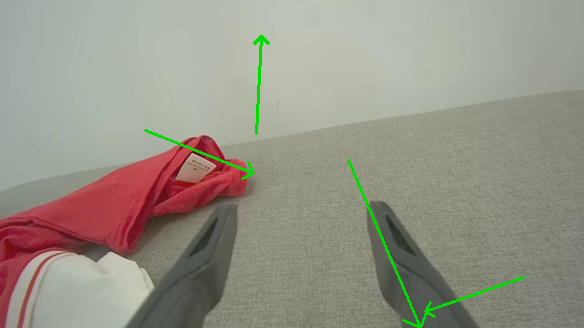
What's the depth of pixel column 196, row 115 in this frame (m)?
Around 0.678 meters
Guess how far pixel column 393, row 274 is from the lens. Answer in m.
Around 0.080 meters
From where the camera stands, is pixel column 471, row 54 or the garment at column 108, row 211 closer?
The garment at column 108, row 211
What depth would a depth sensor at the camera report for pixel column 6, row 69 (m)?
Around 0.703 meters
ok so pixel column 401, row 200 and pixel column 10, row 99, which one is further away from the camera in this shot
Pixel column 10, row 99
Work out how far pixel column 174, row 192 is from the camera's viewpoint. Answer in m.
Around 0.300 meters
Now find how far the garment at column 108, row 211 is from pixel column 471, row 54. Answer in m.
Around 0.586 meters
